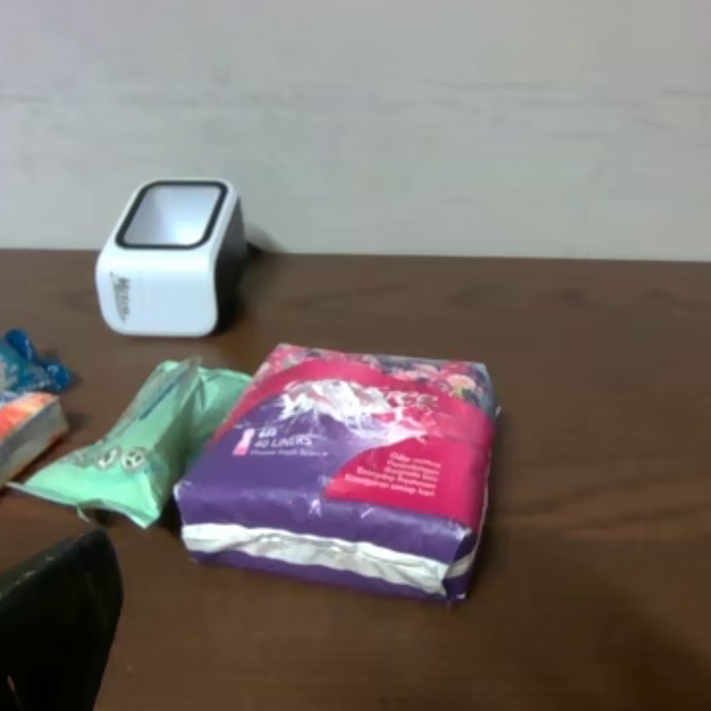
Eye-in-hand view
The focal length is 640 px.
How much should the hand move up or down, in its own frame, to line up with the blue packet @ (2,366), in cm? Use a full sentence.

In the gripper's own frame, the vertical correction needed to align with the blue packet @ (2,366) is 9.6 cm down.

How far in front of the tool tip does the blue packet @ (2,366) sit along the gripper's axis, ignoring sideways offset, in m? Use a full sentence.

Along the tool axis, the blue packet @ (2,366) sits beyond the tool tip by 0.273 m.

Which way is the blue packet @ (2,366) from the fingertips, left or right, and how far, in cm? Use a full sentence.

The side-to-side move that centers the gripper on the blue packet @ (2,366) is 26.4 cm left.

